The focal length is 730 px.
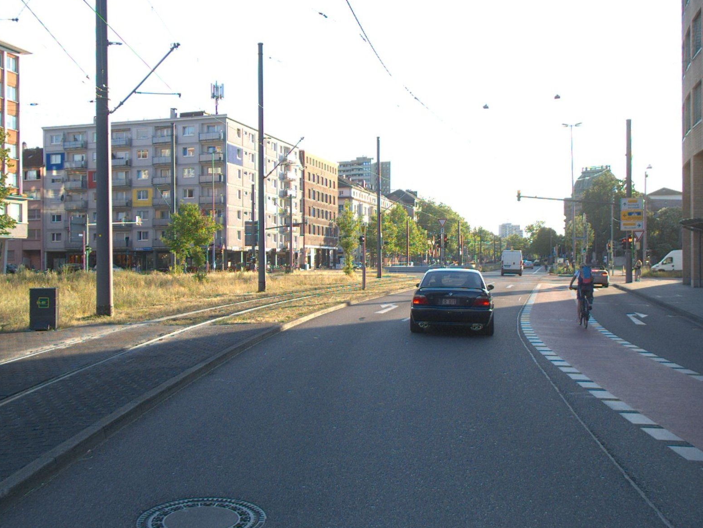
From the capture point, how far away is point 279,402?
26.5ft

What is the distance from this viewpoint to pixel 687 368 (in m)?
11.7

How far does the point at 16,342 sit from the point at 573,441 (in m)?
11.0

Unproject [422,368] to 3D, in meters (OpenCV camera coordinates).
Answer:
(1.06, 1.49, 11.00)

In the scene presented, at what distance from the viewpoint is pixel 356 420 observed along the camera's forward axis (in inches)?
286

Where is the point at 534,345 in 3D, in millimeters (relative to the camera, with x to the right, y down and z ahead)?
(3580, 1513, 14383)

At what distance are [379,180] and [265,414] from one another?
53810 mm

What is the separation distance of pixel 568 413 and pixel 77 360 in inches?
297

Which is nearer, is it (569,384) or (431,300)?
(569,384)

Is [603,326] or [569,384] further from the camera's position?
[603,326]

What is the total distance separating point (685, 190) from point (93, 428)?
45.5m

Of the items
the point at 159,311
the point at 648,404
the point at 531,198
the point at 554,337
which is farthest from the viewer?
the point at 531,198

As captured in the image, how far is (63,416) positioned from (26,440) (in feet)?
3.42

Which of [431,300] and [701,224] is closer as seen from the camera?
[431,300]

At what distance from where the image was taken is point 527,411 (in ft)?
25.6

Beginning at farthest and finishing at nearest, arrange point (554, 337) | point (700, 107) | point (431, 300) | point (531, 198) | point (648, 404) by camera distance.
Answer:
1. point (531, 198)
2. point (700, 107)
3. point (554, 337)
4. point (431, 300)
5. point (648, 404)

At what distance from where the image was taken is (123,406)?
713 cm

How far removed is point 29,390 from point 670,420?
23.9ft

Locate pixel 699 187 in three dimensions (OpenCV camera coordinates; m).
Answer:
(18.85, -3.97, 40.00)

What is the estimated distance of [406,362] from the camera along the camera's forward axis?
11606mm

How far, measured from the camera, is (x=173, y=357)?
11162 millimetres

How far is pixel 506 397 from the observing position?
341 inches

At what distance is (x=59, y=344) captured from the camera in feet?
44.3
